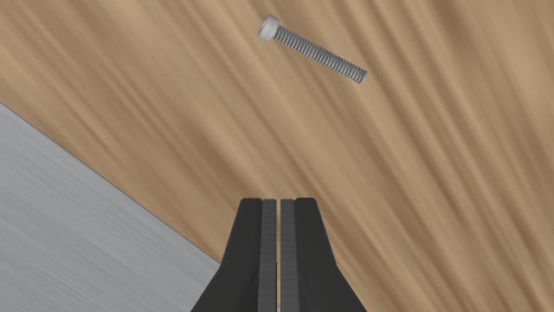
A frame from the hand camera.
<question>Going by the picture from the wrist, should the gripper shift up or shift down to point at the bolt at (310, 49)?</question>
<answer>up</answer>
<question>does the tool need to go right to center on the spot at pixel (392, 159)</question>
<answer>yes</answer>
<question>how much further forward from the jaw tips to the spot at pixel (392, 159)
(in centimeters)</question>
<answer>2 cm</answer>
